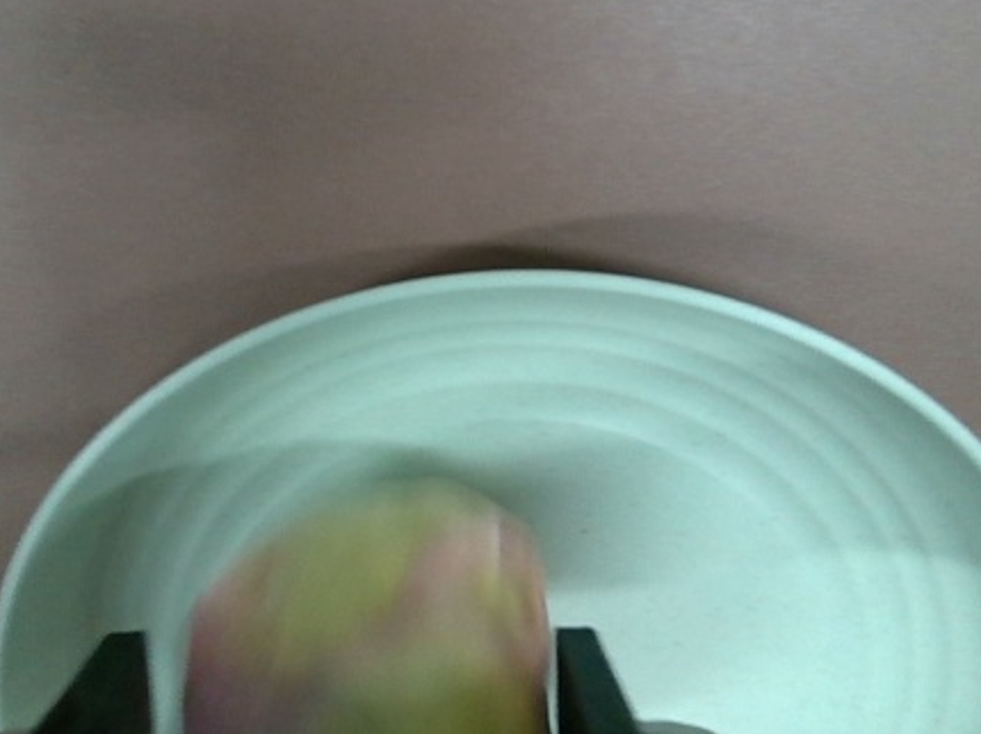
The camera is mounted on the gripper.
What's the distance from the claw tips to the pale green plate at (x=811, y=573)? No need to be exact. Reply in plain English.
The distance from the fingertips to the pale green plate at (x=811, y=573) is 10 cm.
